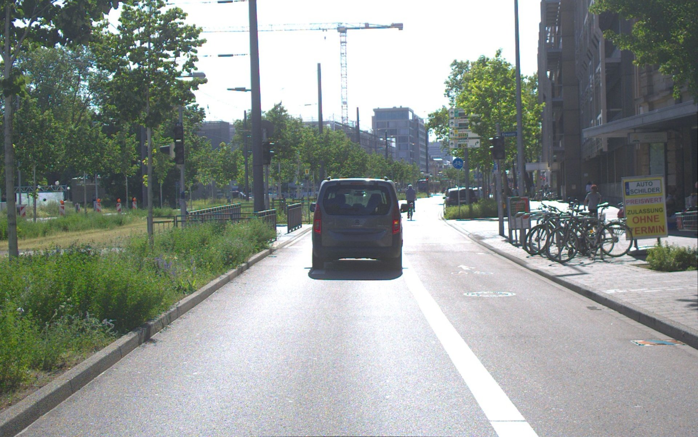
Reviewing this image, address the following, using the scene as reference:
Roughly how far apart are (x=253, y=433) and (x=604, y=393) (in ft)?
10.3

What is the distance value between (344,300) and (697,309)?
4968mm

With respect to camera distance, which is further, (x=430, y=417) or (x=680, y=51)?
(x=680, y=51)

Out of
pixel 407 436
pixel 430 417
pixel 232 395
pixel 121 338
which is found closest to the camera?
pixel 407 436

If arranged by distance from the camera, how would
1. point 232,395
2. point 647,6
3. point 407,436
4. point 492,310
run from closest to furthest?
point 407,436 → point 232,395 → point 492,310 → point 647,6

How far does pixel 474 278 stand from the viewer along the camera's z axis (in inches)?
866

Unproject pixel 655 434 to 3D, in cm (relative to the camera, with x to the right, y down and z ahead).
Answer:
(200, 142, 808)

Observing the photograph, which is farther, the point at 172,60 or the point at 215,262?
the point at 172,60

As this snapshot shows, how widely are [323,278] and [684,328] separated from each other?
9.40 metres

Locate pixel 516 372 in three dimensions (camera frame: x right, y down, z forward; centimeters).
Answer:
(148, 137, 1084)

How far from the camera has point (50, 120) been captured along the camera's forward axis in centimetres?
5661

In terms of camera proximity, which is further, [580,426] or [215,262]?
[215,262]

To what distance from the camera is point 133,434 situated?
7.91 meters

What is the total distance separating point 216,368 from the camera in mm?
10784

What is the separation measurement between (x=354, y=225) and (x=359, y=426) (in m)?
15.5

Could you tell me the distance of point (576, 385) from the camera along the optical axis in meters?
10.1

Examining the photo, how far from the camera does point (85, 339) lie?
11636 millimetres

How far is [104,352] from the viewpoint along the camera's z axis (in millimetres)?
11135

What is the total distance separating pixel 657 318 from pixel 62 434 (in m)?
8.69

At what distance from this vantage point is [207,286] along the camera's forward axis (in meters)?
18.0

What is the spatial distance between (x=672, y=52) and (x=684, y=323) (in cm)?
904

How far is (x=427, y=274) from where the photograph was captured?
23.2 metres

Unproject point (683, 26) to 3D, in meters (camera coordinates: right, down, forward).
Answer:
(5.62, -3.11, 20.80)
